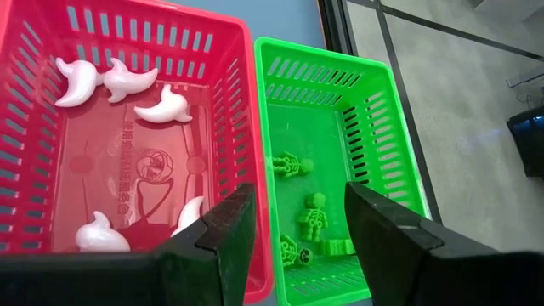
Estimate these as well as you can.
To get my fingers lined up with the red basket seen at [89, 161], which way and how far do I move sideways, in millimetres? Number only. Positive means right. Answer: -114
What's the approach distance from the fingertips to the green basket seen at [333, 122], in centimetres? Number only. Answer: 13.5
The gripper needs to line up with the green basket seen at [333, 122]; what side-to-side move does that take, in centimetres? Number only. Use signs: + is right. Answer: 4.3
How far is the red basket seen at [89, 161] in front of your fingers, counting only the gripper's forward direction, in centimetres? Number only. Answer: 4.9
